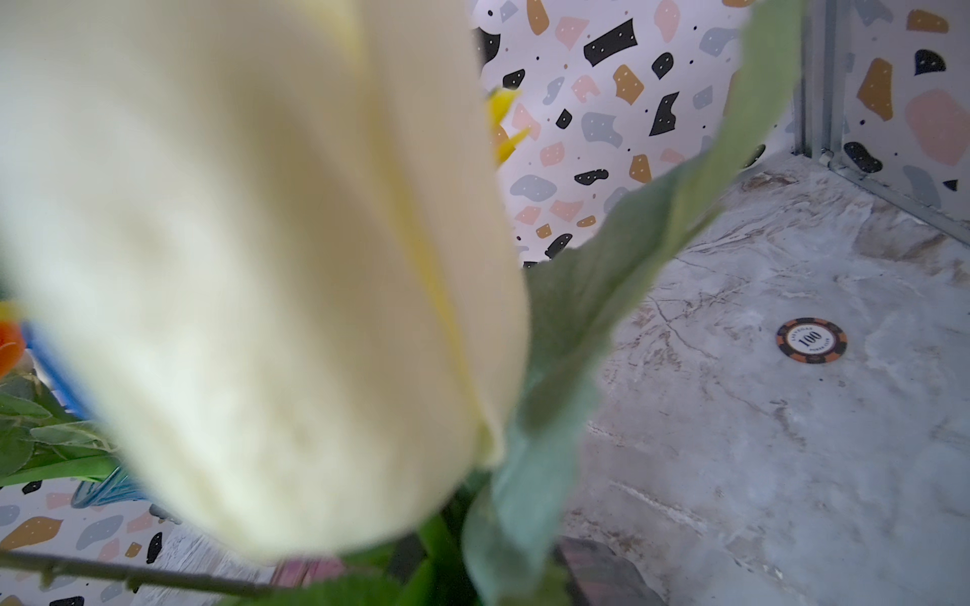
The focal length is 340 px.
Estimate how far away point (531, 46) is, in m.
0.368
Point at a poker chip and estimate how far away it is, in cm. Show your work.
Position in the image: (813, 342)
Edge pixels: (812, 317), (812, 363)
Size in pixels = 363 − 317 = 46 px
True size ≈ 3.7 cm
Depth = focal length × true size ÷ size in pixels = 340 × 3.7 ÷ 46 = 27.3 cm
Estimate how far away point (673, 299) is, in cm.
35.6
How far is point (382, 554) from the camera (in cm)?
6.9
